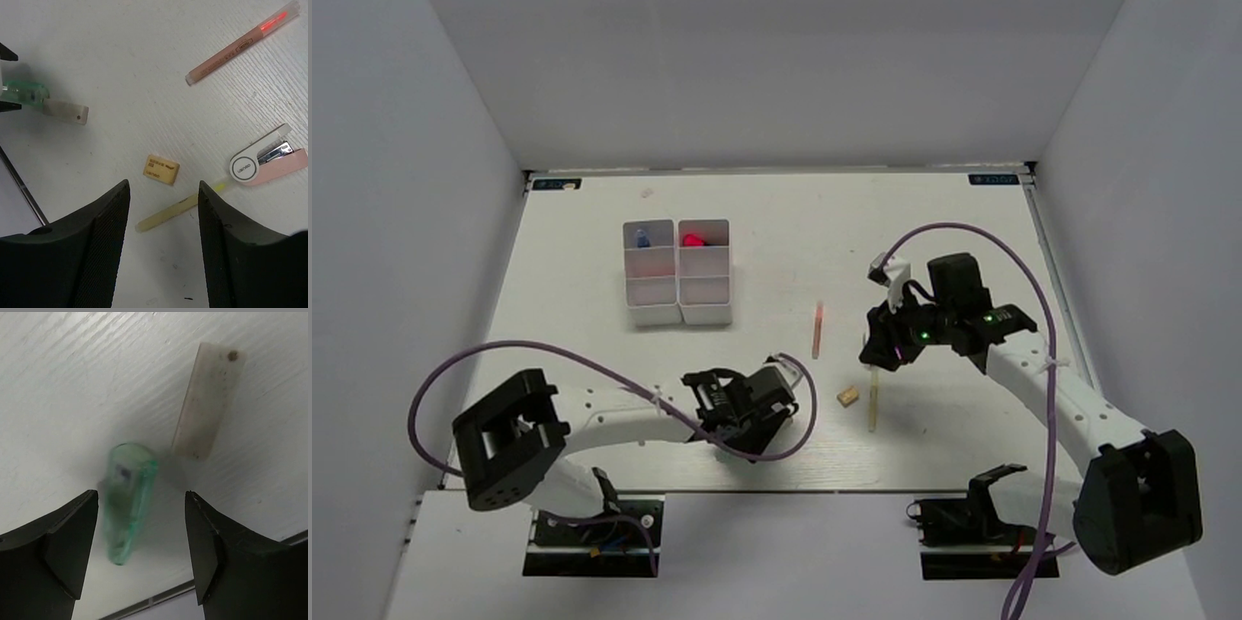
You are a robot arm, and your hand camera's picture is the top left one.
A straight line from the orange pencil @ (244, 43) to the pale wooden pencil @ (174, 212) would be 18 centimetres long.
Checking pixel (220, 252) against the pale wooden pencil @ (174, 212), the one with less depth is pixel (220, 252).
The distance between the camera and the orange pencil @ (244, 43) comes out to 23 centimetres.
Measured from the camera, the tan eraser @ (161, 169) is 26 centimetres away.
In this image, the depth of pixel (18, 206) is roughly 33 centimetres.
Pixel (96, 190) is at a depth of 30 centimetres.
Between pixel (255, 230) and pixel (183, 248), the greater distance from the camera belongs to pixel (183, 248).
